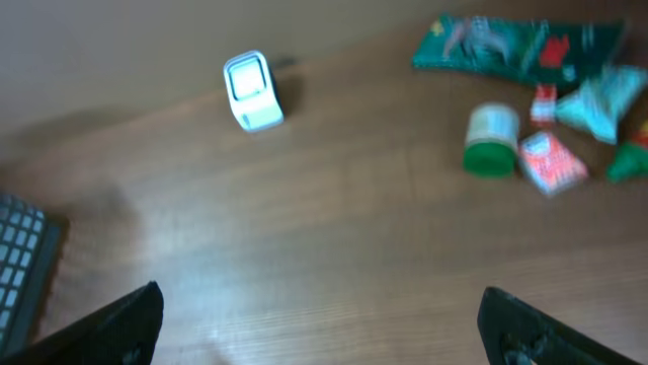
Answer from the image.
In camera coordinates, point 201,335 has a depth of 50.9 centimeters.
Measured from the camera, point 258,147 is 65.1 centimeters away.
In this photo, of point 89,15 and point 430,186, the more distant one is point 89,15.
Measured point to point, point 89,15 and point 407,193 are 64.8 centimeters apart.
